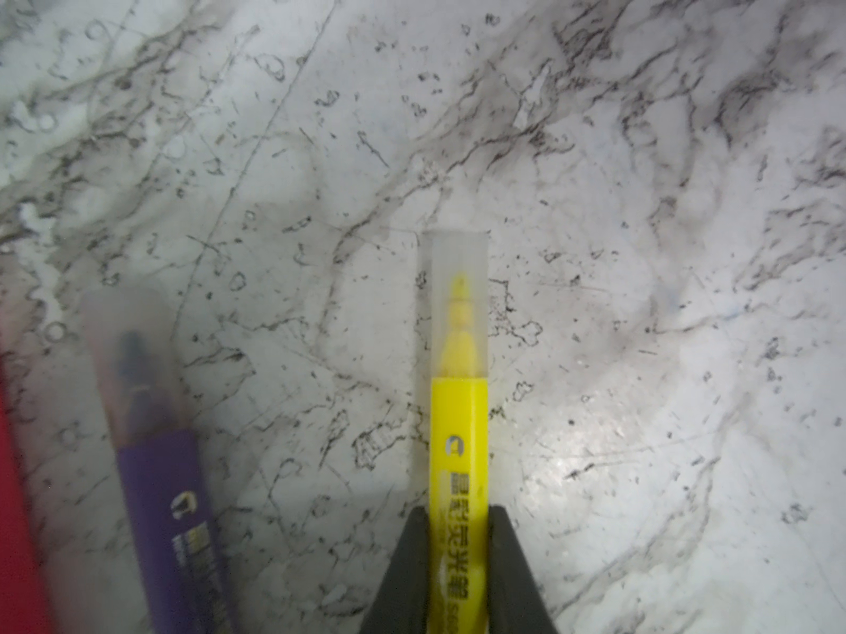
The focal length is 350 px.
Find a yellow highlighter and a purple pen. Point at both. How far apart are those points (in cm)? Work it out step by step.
Yellow highlighter: pixel (457, 498), depth ≈ 8.4 cm
Purple pen: pixel (126, 315), depth ≈ 9.3 cm
Gap in the image plane ≈ 9.6 cm
Depth gap = 9.3 - 8.4 = 0.9 cm
Total distance = √(gap in the image plane² + depth gap²) = √(9.6² + 0.9²) = 9.6 cm
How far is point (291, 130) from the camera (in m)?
0.100
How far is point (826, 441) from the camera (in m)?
0.106
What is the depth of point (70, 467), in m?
0.089
